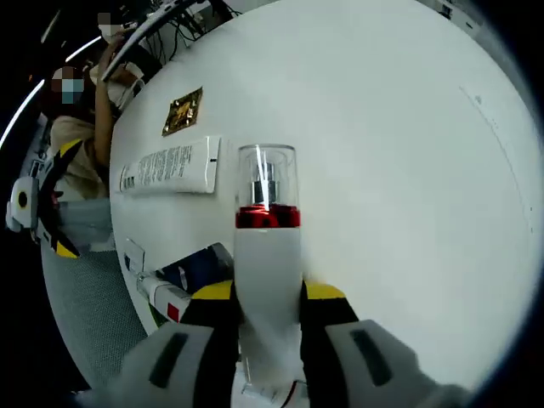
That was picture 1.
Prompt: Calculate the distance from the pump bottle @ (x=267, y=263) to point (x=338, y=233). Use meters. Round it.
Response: 0.06m

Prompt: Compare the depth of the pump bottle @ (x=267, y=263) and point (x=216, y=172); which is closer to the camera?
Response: the pump bottle @ (x=267, y=263)

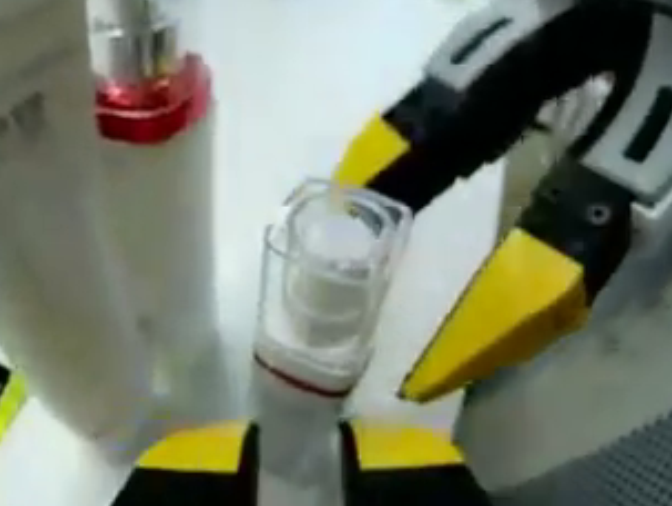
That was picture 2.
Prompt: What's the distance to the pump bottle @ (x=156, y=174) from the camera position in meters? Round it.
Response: 0.12m

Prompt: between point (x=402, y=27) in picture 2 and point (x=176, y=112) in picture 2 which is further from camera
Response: point (x=402, y=27) in picture 2

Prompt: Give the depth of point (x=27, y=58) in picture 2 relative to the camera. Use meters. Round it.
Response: 0.07m

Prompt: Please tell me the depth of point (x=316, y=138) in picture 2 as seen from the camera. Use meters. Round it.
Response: 0.34m

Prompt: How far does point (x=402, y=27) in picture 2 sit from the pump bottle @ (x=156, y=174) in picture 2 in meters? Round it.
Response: 0.58m

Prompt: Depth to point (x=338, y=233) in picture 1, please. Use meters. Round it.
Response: 0.12m

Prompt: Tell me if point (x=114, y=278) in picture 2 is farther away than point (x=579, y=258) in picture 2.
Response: yes

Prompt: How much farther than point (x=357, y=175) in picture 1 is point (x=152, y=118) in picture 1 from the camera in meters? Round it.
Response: 0.10m

